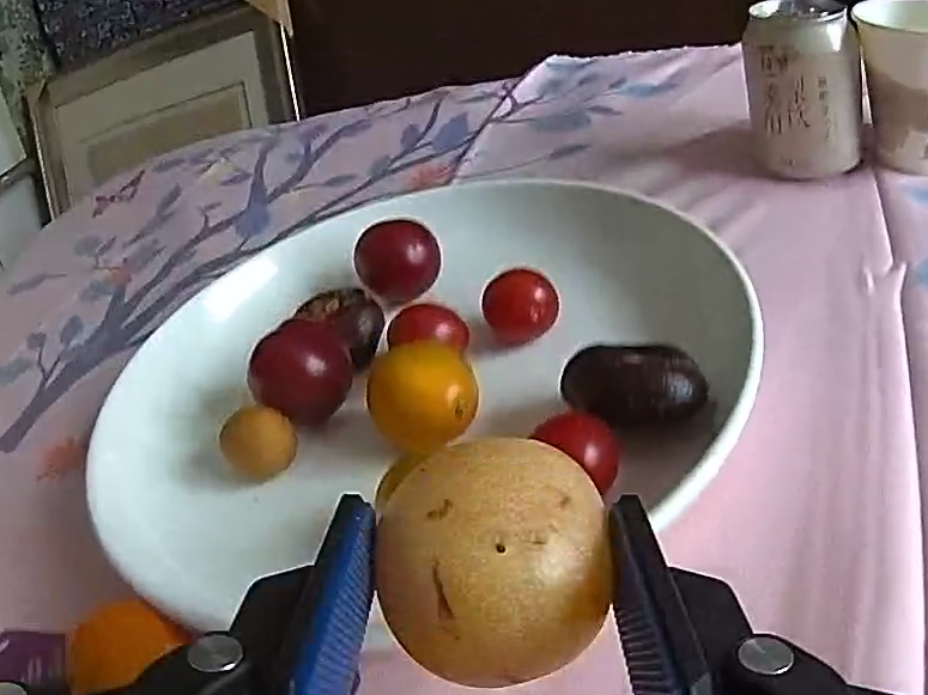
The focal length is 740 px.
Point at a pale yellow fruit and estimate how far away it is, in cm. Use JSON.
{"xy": [491, 537], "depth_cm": 10.6}
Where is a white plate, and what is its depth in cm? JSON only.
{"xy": [631, 267], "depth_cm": 30.7}
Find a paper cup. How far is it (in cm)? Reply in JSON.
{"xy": [917, 46], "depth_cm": 29.7}
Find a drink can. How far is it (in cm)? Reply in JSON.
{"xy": [798, 46], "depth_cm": 32.7}
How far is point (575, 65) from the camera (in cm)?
59.6
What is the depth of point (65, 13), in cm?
131.5
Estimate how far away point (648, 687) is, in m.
0.087
